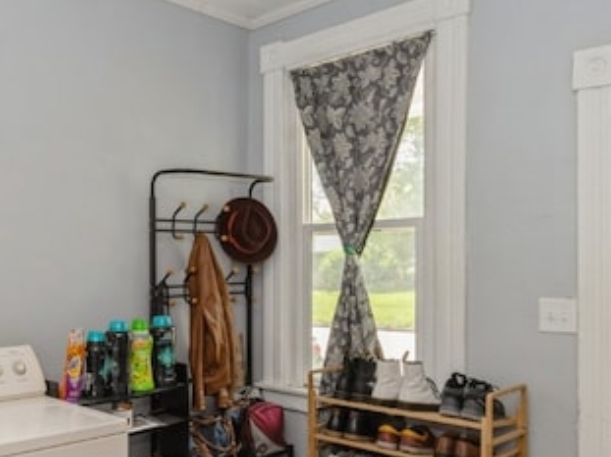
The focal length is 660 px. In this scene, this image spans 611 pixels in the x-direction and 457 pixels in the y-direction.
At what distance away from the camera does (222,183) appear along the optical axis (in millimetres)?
3312

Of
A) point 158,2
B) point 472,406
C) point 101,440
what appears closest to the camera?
point 101,440

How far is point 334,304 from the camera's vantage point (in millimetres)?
3229

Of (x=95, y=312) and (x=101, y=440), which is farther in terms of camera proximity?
(x=95, y=312)

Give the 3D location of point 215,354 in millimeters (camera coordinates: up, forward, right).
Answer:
(-565, 2916, -409)

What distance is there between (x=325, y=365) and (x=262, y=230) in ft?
2.32

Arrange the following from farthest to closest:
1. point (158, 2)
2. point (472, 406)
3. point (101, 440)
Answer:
point (158, 2), point (472, 406), point (101, 440)

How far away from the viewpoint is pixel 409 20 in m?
2.95

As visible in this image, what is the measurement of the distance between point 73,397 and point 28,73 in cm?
127

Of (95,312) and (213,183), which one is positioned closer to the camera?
(95,312)

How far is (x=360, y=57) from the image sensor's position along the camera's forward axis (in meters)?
3.10

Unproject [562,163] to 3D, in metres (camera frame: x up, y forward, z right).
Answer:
(0.22, 2.57, 0.88)

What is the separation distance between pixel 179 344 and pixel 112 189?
0.80 meters

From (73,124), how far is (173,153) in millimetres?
556

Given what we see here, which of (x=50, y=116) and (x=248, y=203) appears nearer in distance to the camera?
(x=50, y=116)

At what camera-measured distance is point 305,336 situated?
3.27 meters

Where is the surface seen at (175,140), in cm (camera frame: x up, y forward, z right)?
(41, 308, -61)

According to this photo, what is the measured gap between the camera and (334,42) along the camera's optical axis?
3164 millimetres

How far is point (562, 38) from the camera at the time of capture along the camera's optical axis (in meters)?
2.61

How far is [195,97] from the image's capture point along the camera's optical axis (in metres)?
3.20

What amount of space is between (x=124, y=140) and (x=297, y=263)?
1.04 metres

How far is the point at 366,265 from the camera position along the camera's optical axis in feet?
10.1

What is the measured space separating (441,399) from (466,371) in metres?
0.27
